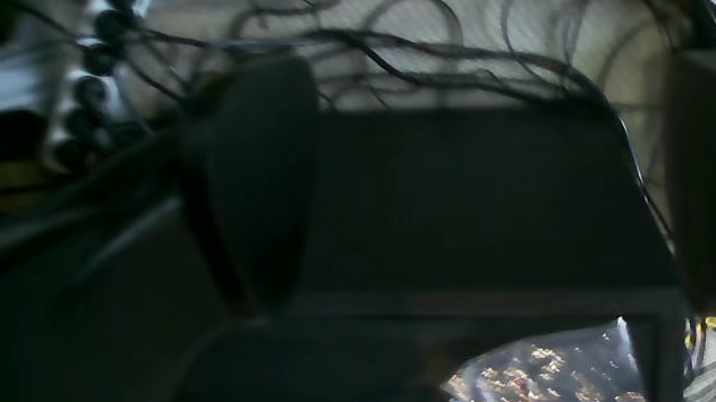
depth of the spot at (159, 254) - 8.7 centimetres
the power strip seen at (103, 42) z-depth - 76.7 centimetres
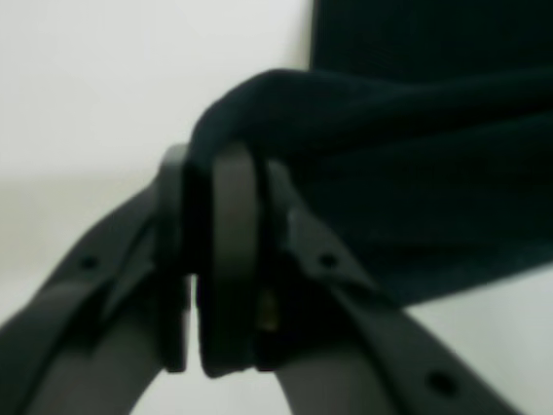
depth of the spot at (14, 85) - 35.3 centimetres
the spot at (33, 232) z-depth - 33.8 centimetres
